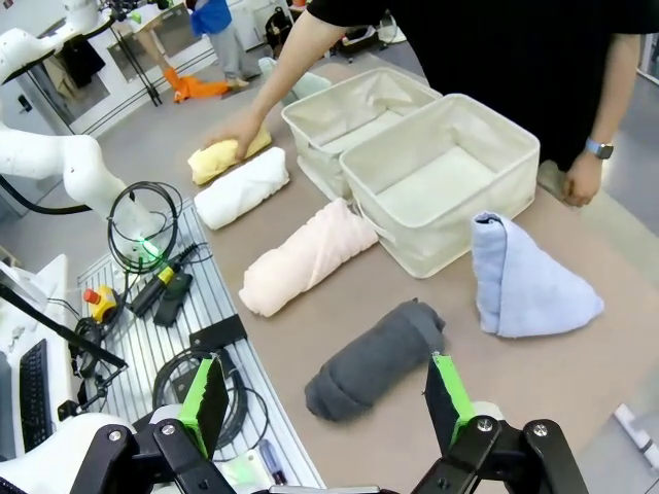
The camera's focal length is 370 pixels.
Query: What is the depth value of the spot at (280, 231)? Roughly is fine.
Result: It's 73 centimetres away.
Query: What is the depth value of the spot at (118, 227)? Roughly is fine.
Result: It's 90 centimetres away.
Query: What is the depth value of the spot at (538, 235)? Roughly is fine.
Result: It's 57 centimetres away.
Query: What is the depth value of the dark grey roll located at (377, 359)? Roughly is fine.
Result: It's 46 centimetres away.
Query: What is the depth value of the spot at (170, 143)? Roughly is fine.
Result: It's 292 centimetres away.
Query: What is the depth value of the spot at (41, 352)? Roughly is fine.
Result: It's 82 centimetres away.
